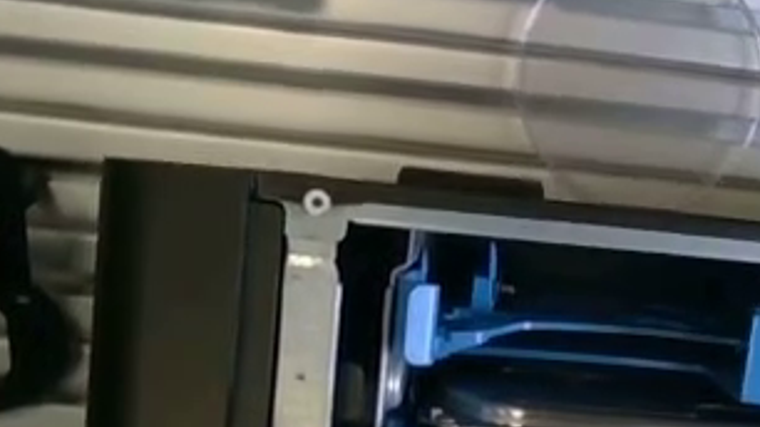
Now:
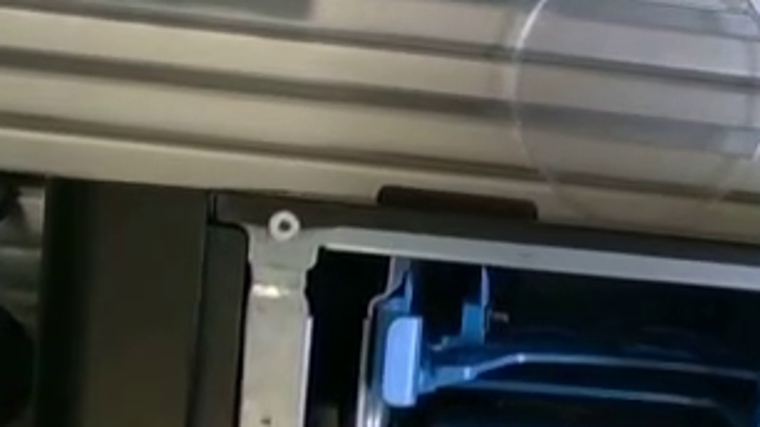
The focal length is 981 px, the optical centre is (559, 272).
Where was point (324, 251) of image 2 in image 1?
[352, 225]
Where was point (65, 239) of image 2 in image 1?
[120, 215]
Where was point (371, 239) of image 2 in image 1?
[393, 214]
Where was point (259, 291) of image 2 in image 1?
[294, 261]
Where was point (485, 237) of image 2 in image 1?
[497, 212]
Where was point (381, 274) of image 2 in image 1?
[401, 246]
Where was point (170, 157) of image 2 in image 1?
[192, 144]
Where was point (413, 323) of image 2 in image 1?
[431, 290]
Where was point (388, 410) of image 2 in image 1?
[408, 370]
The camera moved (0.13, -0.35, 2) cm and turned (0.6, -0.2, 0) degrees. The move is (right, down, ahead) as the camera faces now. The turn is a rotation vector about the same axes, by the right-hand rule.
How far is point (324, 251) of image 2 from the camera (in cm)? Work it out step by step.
Match in image 1: (352, 225)
Lens distortion: small
With the camera's turn undone = (352, 225) rotated by (-0.6, 0.2, 0) degrees = (356, 235)
Parallax in x = 356 - 324 = 32 px
Pixels from centre = 356 - 559 = -203 px
Depth = (focal length * move right - pixels from centre * move ahead) / parallax = (981 * 0.13 - (-203) * 2) / 32 = (127.53 - (-406)) / 32 = 533.53 / 32 = 16.7 cm
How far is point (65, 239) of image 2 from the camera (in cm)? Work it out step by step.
Match in image 1: (120, 215)
Lens distortion: small
With the camera's turn undone = (120, 215) rotated by (-0.6, 0.2, 0) degrees = (124, 225)
Parallax in x = 124 - 65 = 59 px
Pixels from centre = 124 - 559 = -435 px
Depth = (focal length * move right - pixels from centre * move ahead) / parallax = (981 * 0.13 - (-435) * 2) / 59 = (127.53 - (-870)) / 59 = 997.53 / 59 = 16.9 cm
